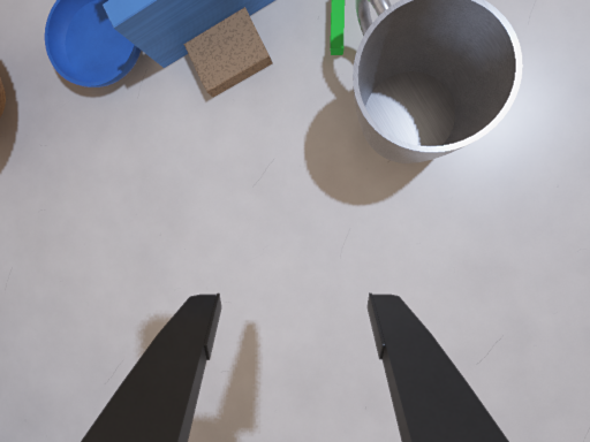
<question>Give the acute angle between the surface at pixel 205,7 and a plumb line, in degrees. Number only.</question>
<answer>0</answer>
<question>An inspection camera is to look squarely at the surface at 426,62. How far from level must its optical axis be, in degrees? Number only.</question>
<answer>7</answer>
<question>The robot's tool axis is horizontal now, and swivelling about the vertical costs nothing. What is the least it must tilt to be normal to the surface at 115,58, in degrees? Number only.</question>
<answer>90</answer>
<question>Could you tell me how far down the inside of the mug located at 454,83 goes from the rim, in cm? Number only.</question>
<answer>9.4</answer>
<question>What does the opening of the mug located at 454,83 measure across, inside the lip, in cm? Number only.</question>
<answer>8.9</answer>
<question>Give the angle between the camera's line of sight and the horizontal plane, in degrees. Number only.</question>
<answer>81</answer>
